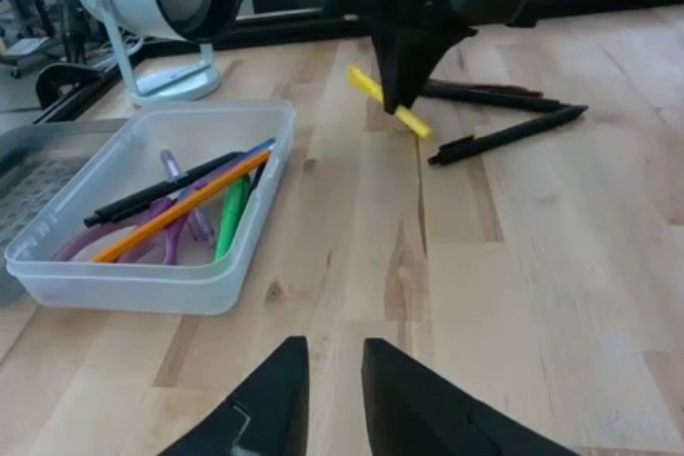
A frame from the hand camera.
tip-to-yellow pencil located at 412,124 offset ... Right 87 millimeters, up 30 millimeters and forward 318 millimeters
